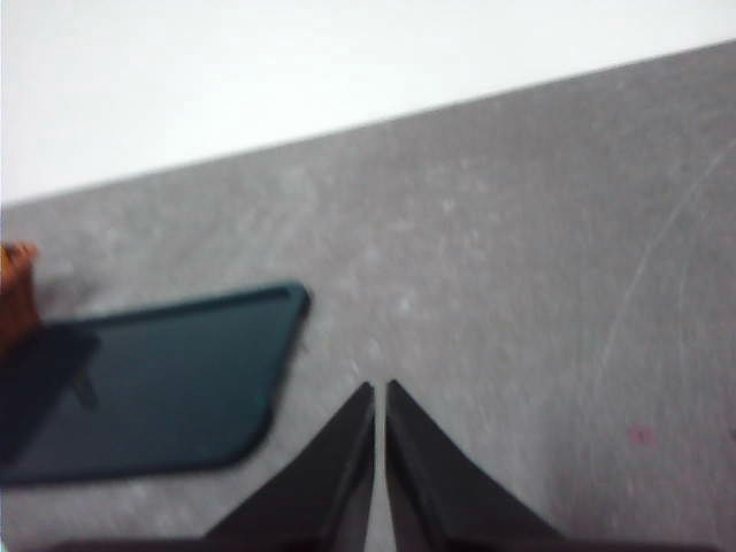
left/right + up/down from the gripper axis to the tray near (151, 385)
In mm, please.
155 mm to the left; 127 mm down
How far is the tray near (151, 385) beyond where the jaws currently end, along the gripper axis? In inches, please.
7.9 in
